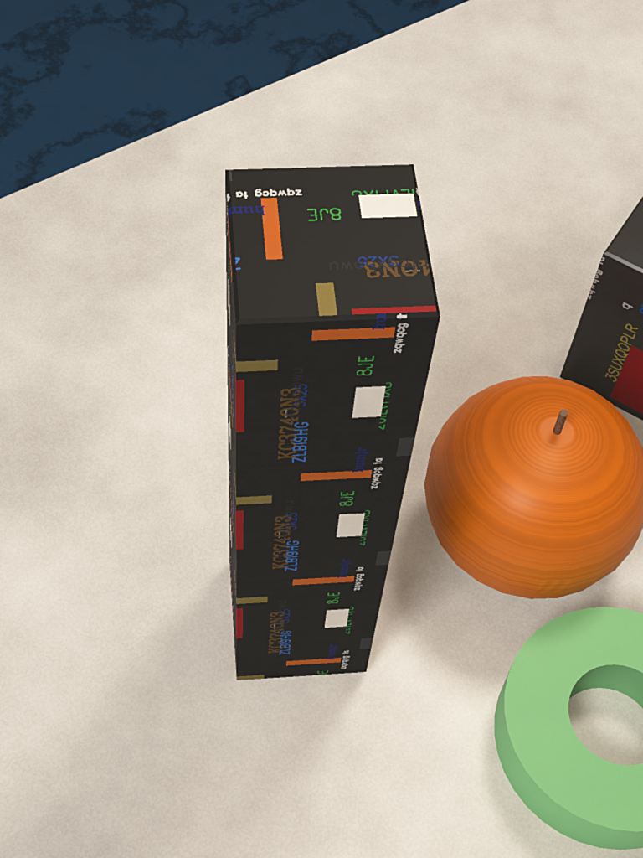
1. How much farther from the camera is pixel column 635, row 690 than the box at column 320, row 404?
12.8 cm
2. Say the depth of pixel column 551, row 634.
41.4 cm
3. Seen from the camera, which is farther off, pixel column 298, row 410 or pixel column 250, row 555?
pixel column 250, row 555
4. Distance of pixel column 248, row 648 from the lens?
40.0 cm
